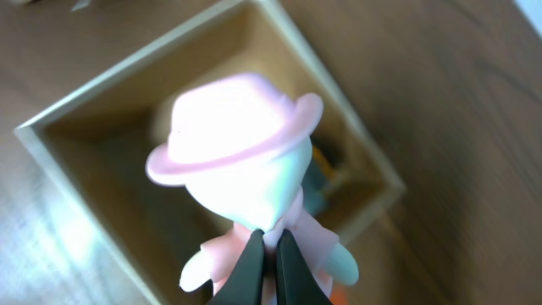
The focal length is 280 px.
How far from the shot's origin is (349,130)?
211mm

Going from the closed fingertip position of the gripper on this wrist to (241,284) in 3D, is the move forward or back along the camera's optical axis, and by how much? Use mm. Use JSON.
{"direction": "back", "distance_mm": 31}

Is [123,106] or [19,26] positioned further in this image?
[19,26]

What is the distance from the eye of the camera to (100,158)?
0.814 feet

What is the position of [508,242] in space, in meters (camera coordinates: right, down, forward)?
(0.295, 0.112, 0.334)

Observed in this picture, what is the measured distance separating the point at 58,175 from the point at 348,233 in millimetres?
198

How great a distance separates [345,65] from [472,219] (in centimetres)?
24.0

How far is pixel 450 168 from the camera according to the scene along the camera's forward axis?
32.8cm

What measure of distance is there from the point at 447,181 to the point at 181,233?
0.308m

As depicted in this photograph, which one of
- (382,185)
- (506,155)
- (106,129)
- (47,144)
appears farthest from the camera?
(506,155)

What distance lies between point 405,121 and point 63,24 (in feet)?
1.232

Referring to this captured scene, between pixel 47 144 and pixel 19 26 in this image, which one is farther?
pixel 19 26

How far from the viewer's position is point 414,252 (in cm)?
31.3

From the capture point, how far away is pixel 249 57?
285 mm

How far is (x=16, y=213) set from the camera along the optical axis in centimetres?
24.9

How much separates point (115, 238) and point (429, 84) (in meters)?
0.360

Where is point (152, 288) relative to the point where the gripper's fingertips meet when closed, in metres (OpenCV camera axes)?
(-0.078, 0.057, 0.088)

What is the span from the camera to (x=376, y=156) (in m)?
0.208

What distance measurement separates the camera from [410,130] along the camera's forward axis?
0.322 meters

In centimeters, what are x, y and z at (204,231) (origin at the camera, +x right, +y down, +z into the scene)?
(-6.3, 8.0, 27.2)

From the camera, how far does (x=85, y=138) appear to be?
0.226m

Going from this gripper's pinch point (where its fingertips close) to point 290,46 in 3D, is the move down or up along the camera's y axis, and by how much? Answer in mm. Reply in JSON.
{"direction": "up", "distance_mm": 114}

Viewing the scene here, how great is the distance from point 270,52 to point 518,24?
13.98 inches

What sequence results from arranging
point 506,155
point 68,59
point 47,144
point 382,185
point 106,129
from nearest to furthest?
point 47,144, point 382,185, point 106,129, point 68,59, point 506,155

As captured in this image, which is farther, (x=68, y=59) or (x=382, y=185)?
(x=68, y=59)

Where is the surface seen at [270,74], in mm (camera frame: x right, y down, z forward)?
(2, -76, 272)

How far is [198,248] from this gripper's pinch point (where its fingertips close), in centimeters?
19.8
